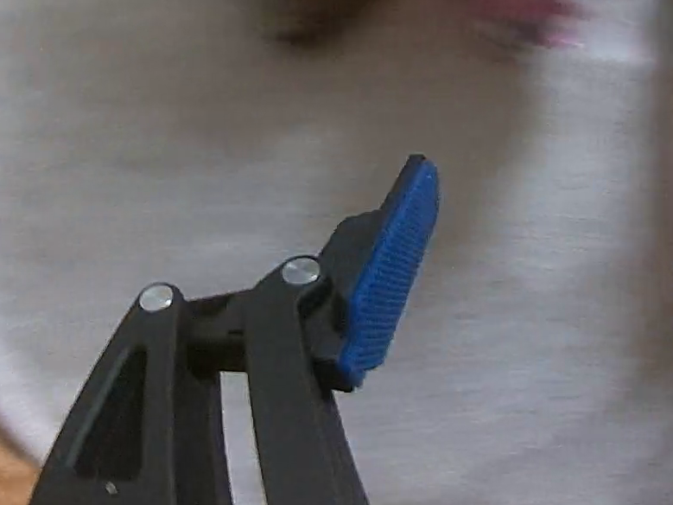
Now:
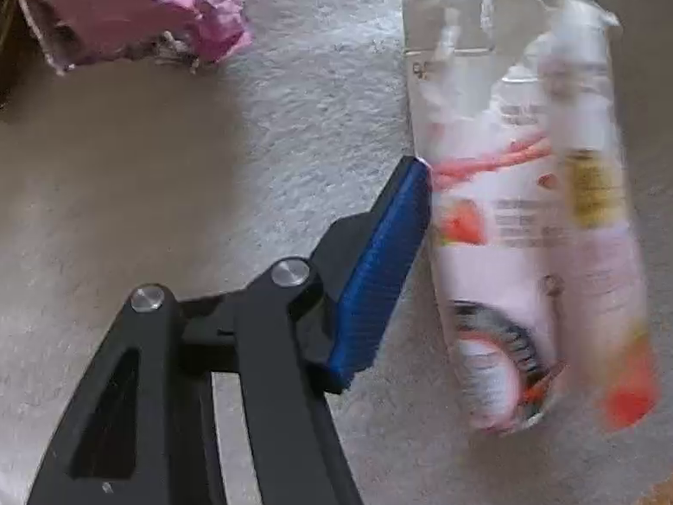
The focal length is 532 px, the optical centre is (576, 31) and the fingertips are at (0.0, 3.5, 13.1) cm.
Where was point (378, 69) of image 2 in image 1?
[631, 80]
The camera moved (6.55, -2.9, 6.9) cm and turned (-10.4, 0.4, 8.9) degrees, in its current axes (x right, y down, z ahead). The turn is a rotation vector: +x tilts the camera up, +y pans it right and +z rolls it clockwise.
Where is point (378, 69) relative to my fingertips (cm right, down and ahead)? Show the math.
Same point in image 1: (631, 80)
Lens distortion: small
With the camera's turn undone = (631, 80) rotated by (10.4, -0.4, -8.9) degrees = (627, -25)
Disparity in x = 627 - 378 = 249 px
Pixels from centre = 627 - 576 = 51 px
Depth = (focal length × move right - pixels from centre × move ahead) / disparity = (532 × 6.55 - 51 × 6.9) / 249 = (3484.6 - 351.9) / 249 = 3132.7 / 249 = 12.6 cm
Right of the camera ≈ -4.9 cm
Down from the camera ≈ 1.0 cm
Offset = (right, down, depth) - fingertips = (-4.9, 1.0, 12.6) - (0.0, 3.5, 13.1) = (-4.9, -2.5, -0.5) cm
Between the fingers? no
